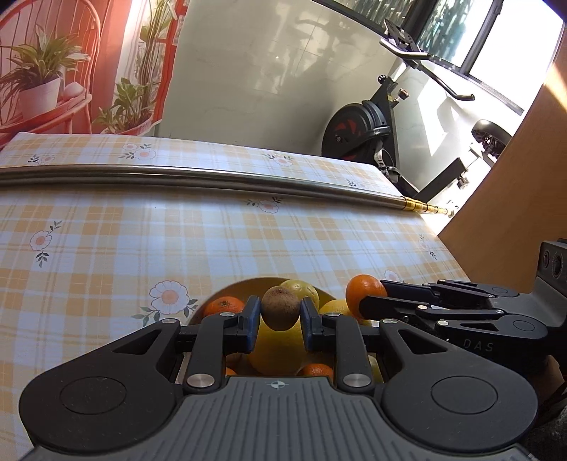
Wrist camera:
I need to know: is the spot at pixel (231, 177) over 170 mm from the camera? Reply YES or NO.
YES.
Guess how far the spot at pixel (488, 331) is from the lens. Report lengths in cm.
10.8 cm.
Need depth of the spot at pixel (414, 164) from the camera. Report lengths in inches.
49.0 in.
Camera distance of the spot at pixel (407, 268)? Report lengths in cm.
40.8 cm.
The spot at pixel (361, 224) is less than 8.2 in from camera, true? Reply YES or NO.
NO.
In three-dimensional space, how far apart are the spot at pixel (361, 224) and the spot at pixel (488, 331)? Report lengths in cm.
35.2 cm.
